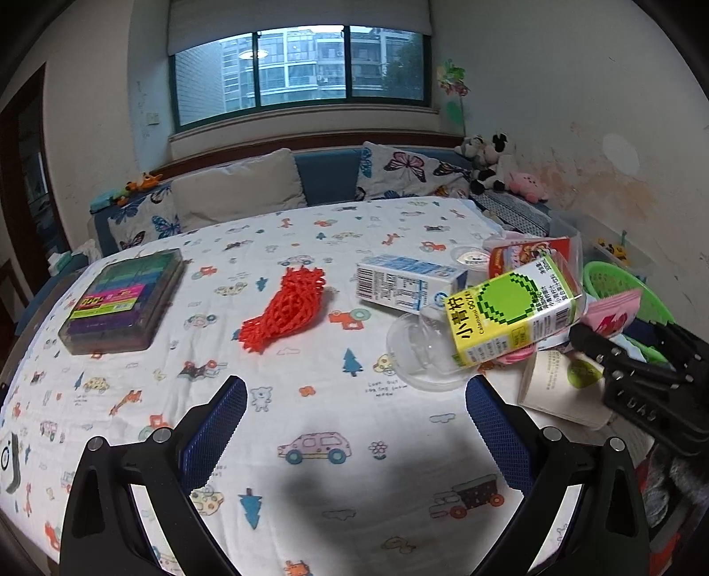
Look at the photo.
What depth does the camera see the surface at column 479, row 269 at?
around 33.7cm
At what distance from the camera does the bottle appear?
around 17.3cm
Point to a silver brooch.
I can't find the silver brooch in this picture.
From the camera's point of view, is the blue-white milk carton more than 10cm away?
yes
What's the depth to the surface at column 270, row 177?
around 105.4cm
